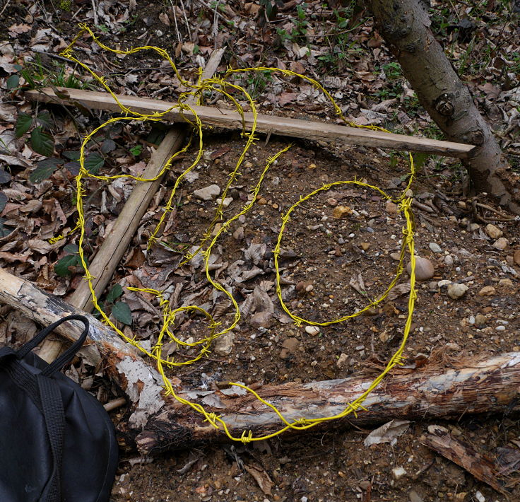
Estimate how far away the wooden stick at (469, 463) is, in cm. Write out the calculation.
Edges: (421, 435), (507, 491)
Real size ~ 40.0 cm
Size in the image = sqrt((507 - 421)**2 + (491 - 435)**2) = 103 px
Focal length ~ 440 px
Depth = focal length * real size / size in the image = 440 * 40.0 / 103 = 170.9 cm
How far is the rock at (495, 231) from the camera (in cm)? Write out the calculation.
Edges: (486, 225), (499, 238)
Real size ~ 11.5 cm
Size in the image = sqrt((499 - 486)**2 + (238 - 225)**2) = 18 px
Depth = focal length * real size / size in the image = 440 * 11.5 / 18 = 281.1 cm
